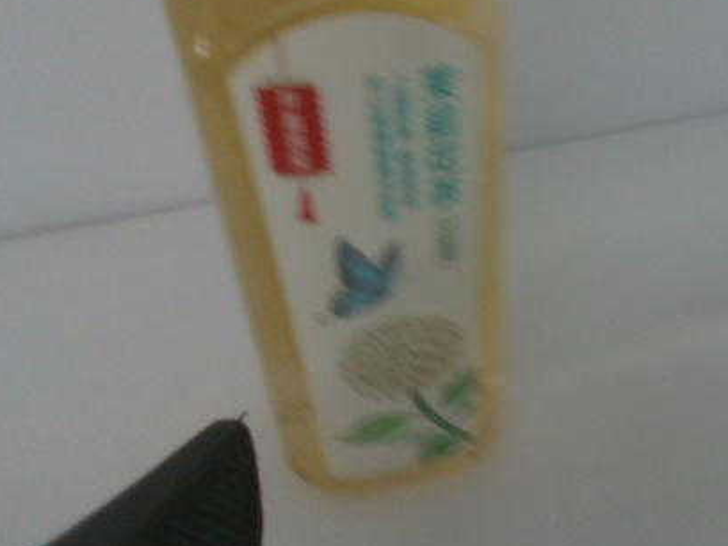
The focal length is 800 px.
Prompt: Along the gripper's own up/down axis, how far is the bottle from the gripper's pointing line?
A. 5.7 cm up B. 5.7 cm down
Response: A

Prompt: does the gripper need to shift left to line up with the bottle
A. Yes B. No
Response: A

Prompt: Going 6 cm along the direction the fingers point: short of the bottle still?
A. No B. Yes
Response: A

